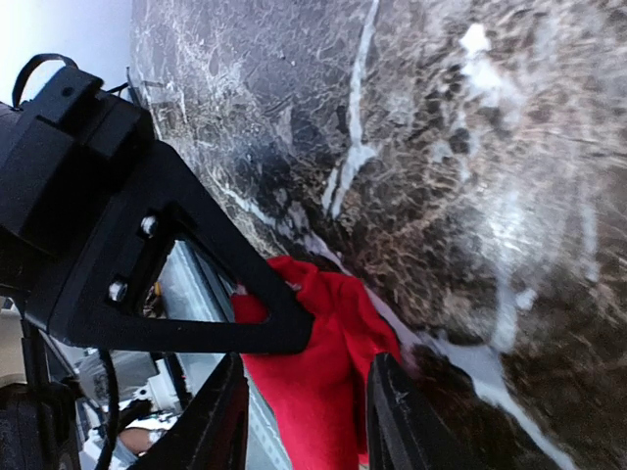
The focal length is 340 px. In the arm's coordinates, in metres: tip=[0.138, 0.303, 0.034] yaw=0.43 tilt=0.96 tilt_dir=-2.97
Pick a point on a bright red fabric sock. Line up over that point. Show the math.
Bright red fabric sock: pixel (314, 387)
Spot straight below the gripper: (388, 314)
Gap right in the image ≈ -0.007 m
Gap up in the image ≈ -0.024 m
Image right, in the arm's axes = (cos(yaw), sin(yaw)) = (cos(0.43), sin(0.43)) = (0.909, 0.417)
Image up, in the arm's axes = (-sin(yaw), cos(yaw)) = (-0.417, 0.909)
Move = gap right × image right + gap up × image up = -0.007 × (0.909, 0.417) + (-0.024) × (-0.417, 0.909) = (0.004, -0.025) m
Goal = tip + move = (0.138, 0.303) + (0.004, -0.025) = (0.142, 0.278) m
Distance to move = √(0.004² + (-0.025)²) = 0.025 m
Already lined up (within 0.02 m)? 0.025 ≥ 0.02, so no
